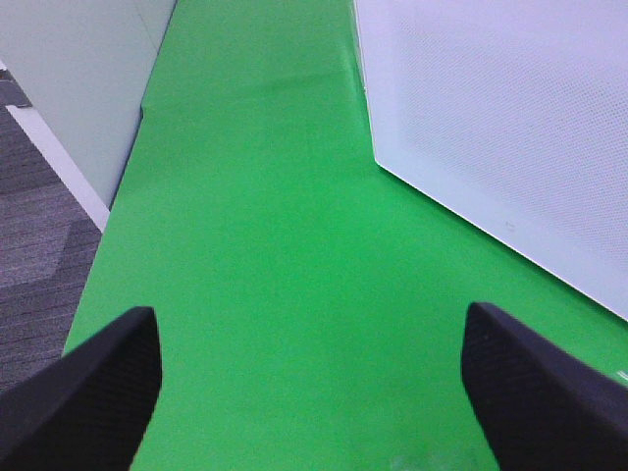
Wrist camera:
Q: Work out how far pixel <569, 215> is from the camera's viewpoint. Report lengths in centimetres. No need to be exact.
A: 36
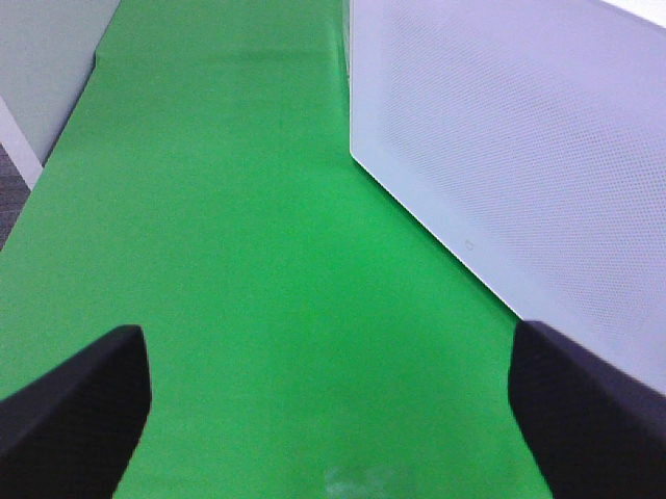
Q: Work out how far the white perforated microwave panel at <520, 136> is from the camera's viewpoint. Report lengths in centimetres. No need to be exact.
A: 34
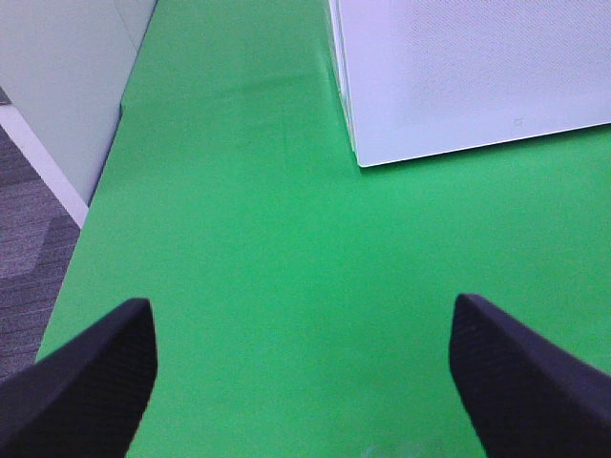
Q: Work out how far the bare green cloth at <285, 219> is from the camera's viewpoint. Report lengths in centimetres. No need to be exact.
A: 54
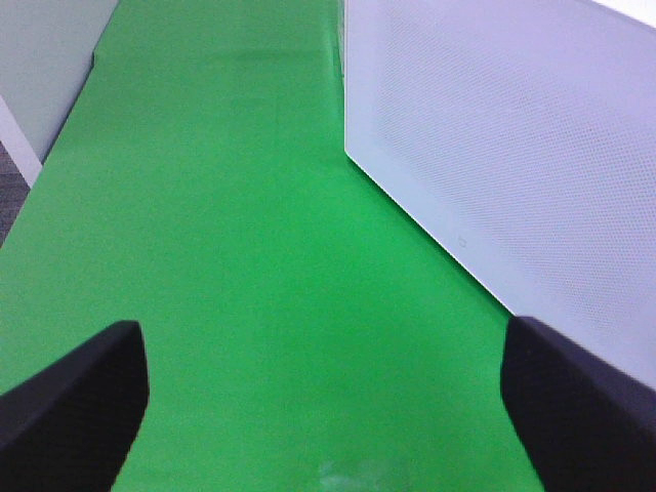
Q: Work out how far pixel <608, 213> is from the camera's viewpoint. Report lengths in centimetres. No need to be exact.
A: 30
